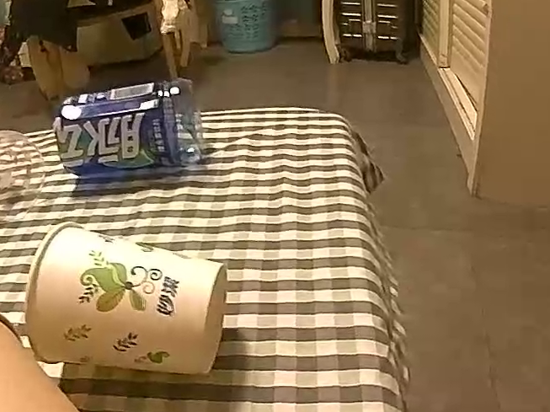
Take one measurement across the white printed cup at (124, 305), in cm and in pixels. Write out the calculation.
True size ≈ 5.6 cm
Edge pixels: (120, 366), (130, 241)
Size in the image = √((130 - 120)² + (366 - 241)²) = 125 px
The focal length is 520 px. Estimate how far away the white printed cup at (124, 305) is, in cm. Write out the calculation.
Depth = focal length · true size / size in the image = 520 · 5.6 / 125 = 23.3 cm
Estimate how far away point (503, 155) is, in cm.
110.6
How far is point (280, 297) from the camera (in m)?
0.280
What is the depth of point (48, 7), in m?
1.441
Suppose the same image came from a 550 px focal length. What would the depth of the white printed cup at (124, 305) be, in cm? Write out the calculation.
Depth = focal length · true size / size in the image = 550 · 5.6 / 125 = 24.6 cm
